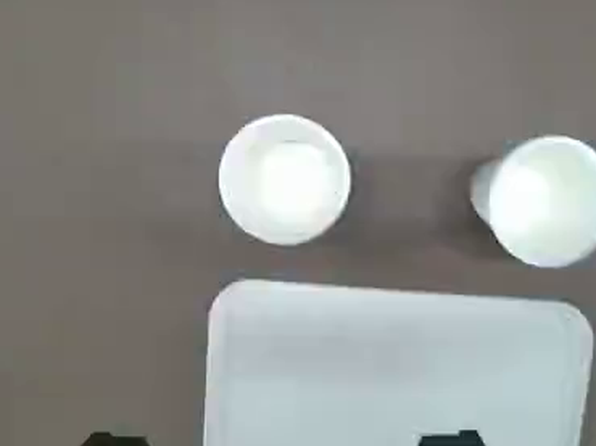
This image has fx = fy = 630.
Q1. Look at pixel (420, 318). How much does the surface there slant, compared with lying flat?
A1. around 0 deg

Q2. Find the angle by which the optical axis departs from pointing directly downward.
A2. around 5 deg

